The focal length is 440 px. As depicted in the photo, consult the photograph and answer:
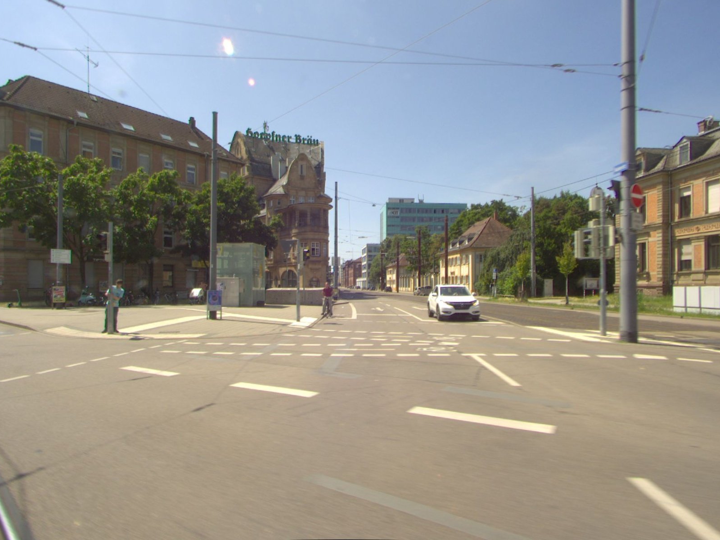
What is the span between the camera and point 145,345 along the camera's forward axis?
11.8m

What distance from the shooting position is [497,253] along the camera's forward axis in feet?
202

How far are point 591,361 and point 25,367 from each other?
1085cm

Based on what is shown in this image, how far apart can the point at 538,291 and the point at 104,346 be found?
50999 millimetres

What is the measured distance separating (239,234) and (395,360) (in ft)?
122

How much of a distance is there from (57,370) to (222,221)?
3306 centimetres

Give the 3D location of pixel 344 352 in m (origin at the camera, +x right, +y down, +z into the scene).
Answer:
(-0.38, 1.85, 10.24)

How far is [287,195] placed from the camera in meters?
64.5

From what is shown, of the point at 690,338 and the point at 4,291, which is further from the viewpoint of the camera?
the point at 4,291

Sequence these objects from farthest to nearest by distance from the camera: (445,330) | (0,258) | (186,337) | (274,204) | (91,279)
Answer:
(274,204) → (91,279) → (0,258) → (445,330) → (186,337)

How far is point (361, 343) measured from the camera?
1228cm

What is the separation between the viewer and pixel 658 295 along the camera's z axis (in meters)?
39.4

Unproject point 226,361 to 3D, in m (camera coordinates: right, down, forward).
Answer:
(-2.70, 1.77, 8.78)

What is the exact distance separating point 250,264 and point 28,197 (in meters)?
15.1

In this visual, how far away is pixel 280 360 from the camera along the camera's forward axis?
8933 millimetres

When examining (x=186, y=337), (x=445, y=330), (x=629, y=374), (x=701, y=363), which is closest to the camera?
(x=629, y=374)

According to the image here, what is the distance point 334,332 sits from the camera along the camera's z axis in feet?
52.6

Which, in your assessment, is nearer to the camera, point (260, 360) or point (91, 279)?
point (260, 360)

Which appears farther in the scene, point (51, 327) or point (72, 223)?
point (72, 223)

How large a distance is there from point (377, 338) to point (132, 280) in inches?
1456

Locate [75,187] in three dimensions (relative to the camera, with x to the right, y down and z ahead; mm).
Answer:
(-18835, -5233, 28606)

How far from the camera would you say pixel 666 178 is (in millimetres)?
39264

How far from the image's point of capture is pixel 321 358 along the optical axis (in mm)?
9266
